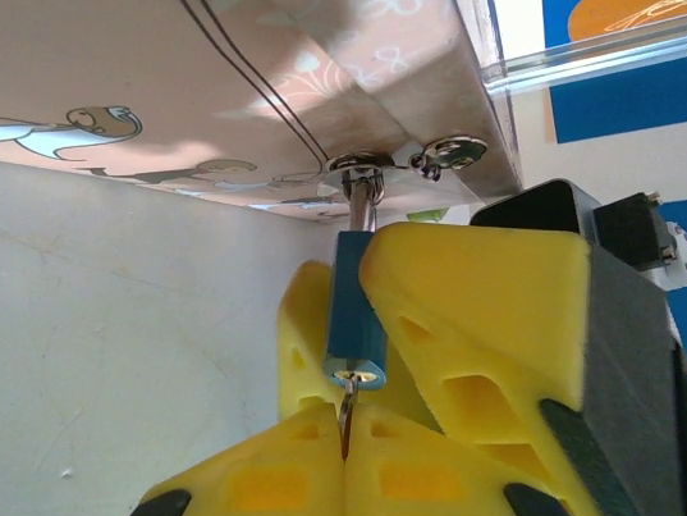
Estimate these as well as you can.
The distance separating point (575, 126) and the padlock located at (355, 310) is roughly 0.74 m.
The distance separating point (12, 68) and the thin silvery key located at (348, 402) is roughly 0.07 m.
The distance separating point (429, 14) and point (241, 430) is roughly 0.13 m.
